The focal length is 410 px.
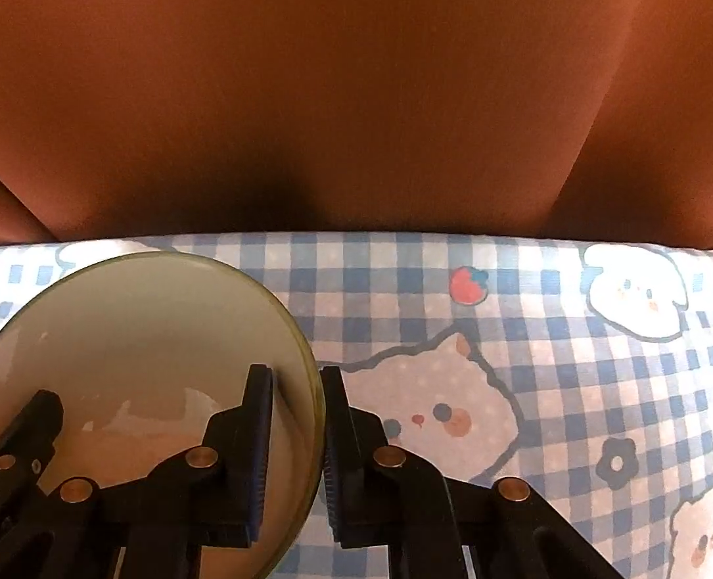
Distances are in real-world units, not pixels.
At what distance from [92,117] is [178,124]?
0.04 meters

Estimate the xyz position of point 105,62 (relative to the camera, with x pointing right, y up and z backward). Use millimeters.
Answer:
(-100, 95, -123)

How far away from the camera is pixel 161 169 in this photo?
18.6 cm

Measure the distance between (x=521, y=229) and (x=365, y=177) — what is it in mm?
111

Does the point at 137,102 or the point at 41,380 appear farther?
the point at 137,102

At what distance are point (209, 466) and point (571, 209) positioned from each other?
9.49 inches

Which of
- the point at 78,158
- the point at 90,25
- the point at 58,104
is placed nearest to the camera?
the point at 90,25

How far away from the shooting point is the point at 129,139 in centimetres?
16.5

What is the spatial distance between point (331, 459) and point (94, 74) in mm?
171

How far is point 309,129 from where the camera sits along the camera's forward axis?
6.78 inches

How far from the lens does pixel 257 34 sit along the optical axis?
0.13m

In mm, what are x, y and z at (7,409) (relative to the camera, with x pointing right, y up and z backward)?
(-118, -44, -96)

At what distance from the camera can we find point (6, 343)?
0.10m

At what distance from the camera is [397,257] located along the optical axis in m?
0.23

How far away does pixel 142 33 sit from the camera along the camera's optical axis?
0.381ft

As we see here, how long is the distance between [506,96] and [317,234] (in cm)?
12.9

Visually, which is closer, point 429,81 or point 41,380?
point 41,380

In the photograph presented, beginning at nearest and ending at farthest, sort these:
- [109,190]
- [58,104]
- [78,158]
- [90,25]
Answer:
[90,25] < [58,104] < [78,158] < [109,190]

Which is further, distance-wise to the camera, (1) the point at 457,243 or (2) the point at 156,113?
(1) the point at 457,243

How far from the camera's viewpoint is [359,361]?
19.8 cm

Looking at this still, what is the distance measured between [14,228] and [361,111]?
0.24 m

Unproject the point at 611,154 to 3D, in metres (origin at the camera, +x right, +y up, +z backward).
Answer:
(0.145, 0.071, -0.184)

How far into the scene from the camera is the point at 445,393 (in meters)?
0.19
